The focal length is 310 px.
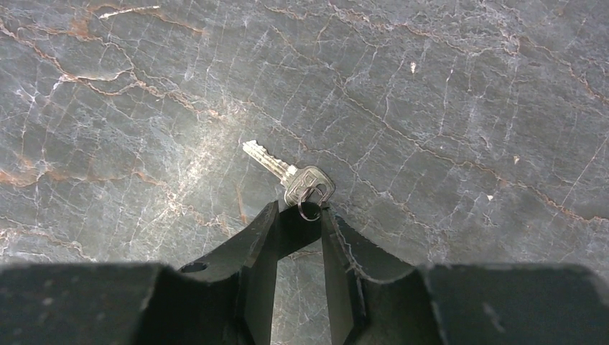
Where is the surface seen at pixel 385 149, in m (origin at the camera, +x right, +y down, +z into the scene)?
(0.043, -0.012, 0.164)

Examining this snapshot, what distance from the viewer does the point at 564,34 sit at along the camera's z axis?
16.1cm

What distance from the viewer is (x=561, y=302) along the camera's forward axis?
0.100 feet

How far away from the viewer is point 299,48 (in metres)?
0.165

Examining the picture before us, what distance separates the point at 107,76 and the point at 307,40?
4.33 inches

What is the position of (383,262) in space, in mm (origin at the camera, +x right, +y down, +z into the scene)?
(20, 22, 78)

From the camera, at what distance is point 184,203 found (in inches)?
6.56

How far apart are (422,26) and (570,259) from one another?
0.145 meters

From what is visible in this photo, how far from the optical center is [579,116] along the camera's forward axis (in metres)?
0.161

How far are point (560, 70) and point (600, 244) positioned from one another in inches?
3.65

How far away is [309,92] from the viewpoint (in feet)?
0.540

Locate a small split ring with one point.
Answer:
(300,206)

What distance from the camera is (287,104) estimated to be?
16.5 cm

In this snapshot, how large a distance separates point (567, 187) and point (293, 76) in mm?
156

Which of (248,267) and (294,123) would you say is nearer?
(248,267)

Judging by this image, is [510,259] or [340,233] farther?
[510,259]

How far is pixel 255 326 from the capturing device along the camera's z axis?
77 mm

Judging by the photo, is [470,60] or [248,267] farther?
[470,60]
